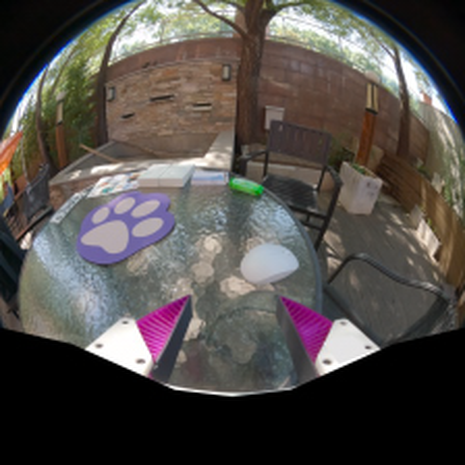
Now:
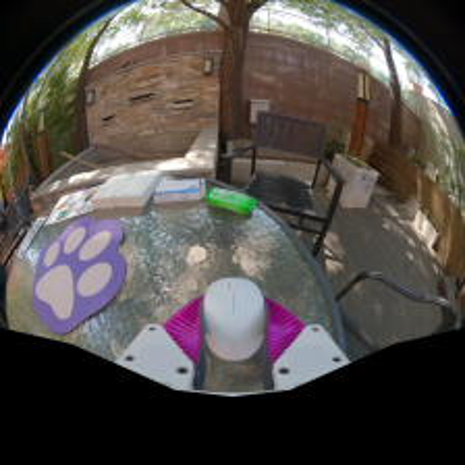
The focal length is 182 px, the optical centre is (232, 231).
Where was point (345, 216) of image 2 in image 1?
[349, 220]
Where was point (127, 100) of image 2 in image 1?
[148, 100]
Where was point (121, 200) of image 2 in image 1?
[165, 181]
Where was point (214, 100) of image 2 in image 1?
[231, 106]
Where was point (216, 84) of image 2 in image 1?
[234, 90]
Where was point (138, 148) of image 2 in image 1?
[156, 146]
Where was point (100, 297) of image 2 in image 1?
[154, 236]
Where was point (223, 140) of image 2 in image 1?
[238, 144]
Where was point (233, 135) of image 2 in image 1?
[248, 140]
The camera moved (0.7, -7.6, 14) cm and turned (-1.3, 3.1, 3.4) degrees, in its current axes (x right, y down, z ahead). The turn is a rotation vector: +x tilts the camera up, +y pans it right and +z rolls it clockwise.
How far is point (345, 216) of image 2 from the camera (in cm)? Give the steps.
Same point in image 1: (349, 220)
Lens distortion: too large to triangulate
Depth ≈ 166.3 cm
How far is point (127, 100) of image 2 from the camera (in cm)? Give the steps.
Same point in image 1: (148, 100)
Lens distortion: too large to triangulate
Depth ≈ 200.8 cm
